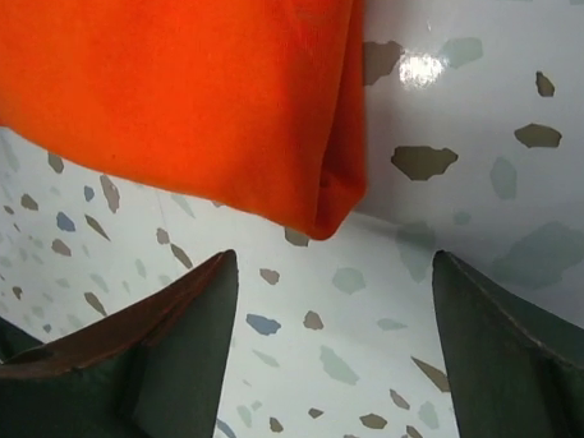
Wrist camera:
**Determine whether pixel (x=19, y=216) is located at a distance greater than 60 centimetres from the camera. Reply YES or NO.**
NO

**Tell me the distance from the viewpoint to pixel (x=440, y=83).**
It's about 0.122 metres away.

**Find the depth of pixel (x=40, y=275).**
Its depth is about 0.342 metres.

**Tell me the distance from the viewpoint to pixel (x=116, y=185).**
0.234 metres, roughly.

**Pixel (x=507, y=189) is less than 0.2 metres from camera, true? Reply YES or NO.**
YES

